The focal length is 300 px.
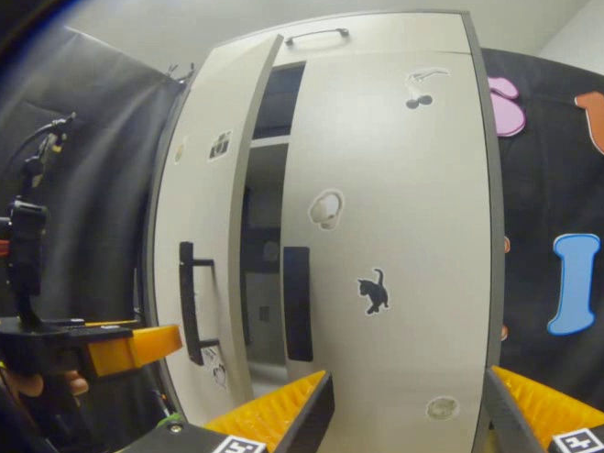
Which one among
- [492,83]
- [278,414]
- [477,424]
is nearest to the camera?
[278,414]

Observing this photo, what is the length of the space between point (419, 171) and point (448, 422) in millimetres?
359

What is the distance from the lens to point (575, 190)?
47.5cm

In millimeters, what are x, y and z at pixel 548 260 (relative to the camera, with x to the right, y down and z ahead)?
(561, 82, 496)

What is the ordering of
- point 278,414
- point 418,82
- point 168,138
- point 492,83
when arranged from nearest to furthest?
point 278,414, point 418,82, point 168,138, point 492,83

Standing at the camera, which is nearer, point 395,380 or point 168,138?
point 395,380

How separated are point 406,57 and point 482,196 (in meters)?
0.276

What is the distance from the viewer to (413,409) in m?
0.274

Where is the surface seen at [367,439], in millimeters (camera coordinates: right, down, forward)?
(58, 323, 293)

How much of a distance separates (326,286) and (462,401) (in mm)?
233

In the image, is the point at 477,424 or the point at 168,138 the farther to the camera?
the point at 168,138

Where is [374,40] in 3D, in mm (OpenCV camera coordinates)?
(86, -361, 400)

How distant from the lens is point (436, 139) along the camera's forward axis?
314 mm

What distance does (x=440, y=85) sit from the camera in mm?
328

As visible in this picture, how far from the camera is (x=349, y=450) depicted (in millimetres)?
302

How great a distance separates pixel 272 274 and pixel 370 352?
1.467ft

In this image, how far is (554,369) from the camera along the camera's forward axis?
45.0 centimetres

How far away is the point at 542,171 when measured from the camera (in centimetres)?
52.1

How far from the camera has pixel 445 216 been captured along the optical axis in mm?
294

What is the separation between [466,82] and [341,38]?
0.248 metres

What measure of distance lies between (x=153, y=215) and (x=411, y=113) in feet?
1.361

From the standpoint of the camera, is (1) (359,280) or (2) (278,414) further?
(1) (359,280)

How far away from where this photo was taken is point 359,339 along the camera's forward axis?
0.309m
